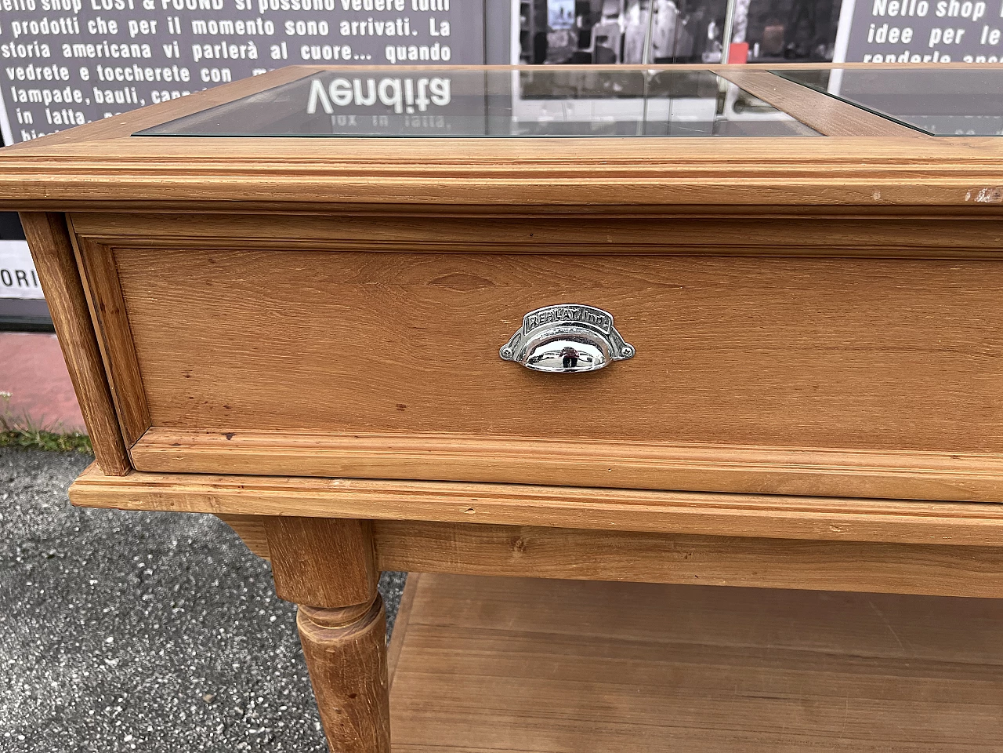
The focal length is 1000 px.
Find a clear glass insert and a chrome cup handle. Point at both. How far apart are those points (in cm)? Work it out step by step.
Clear glass insert: at (497, 107), depth ≈ 85.6 cm
Chrome cup handle: at (566, 340), depth ≈ 67.5 cm
Offset across the image ≈ 21.2 cm
Depth offset = 85.6 − 67.5 = 18.1 cm
Straight-line distance = √(offset across the image² + depth offset²) = √(21.2² + 18.1²) = 27.9 cm
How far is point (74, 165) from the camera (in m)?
0.638
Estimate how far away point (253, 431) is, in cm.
74.1
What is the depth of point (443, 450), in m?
0.732
